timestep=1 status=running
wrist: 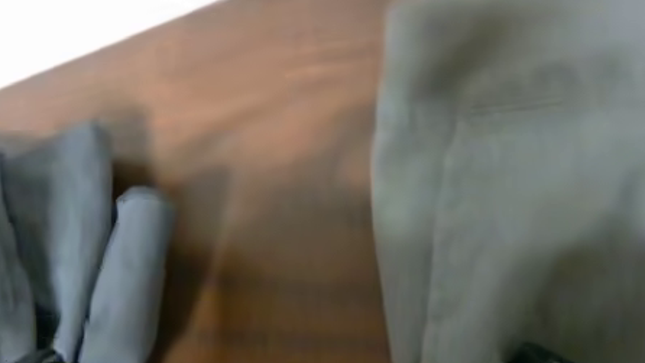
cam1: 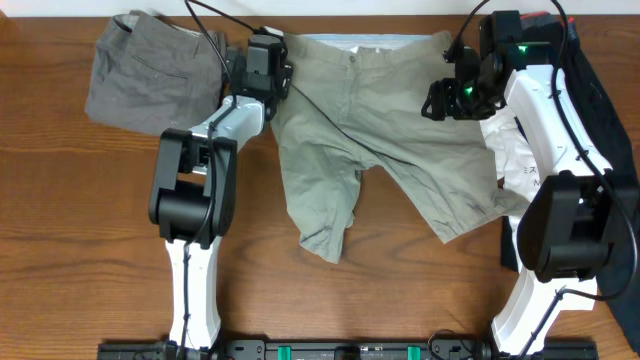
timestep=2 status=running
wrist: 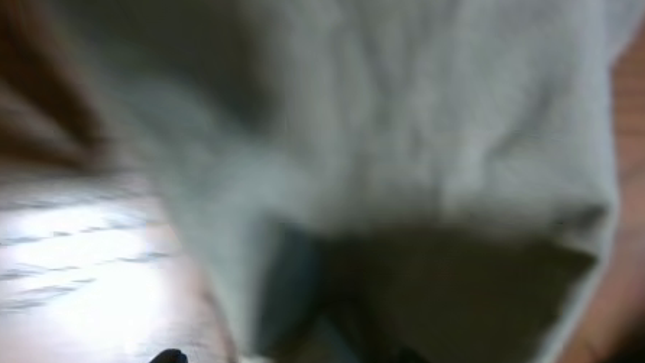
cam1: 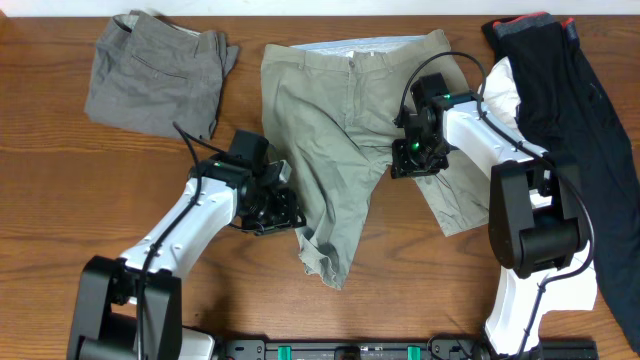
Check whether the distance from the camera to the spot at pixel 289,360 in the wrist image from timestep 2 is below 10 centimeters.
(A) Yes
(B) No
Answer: (B) No
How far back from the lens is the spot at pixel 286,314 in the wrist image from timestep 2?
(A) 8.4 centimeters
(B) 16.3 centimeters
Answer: (B) 16.3 centimeters
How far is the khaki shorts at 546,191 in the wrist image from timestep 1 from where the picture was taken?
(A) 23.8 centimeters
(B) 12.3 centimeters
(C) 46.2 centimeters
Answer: (B) 12.3 centimeters
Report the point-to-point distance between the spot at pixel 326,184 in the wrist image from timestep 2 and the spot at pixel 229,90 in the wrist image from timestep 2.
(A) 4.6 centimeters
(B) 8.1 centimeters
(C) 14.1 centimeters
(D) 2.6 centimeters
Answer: (A) 4.6 centimeters
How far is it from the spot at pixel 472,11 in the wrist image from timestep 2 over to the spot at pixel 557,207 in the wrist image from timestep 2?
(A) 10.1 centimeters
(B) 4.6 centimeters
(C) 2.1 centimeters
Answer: (A) 10.1 centimeters
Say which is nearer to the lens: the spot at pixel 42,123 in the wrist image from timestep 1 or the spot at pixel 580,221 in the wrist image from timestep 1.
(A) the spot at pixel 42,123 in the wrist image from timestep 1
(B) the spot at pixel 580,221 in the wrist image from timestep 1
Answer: (B) the spot at pixel 580,221 in the wrist image from timestep 1
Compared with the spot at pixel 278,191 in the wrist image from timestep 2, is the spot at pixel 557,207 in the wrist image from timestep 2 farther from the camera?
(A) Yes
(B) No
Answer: (A) Yes
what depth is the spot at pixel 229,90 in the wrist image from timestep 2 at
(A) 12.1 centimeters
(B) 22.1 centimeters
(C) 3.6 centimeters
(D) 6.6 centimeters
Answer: (A) 12.1 centimeters
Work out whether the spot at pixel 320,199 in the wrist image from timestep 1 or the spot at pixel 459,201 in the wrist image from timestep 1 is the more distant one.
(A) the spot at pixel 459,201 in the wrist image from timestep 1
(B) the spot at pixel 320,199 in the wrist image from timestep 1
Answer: (B) the spot at pixel 320,199 in the wrist image from timestep 1
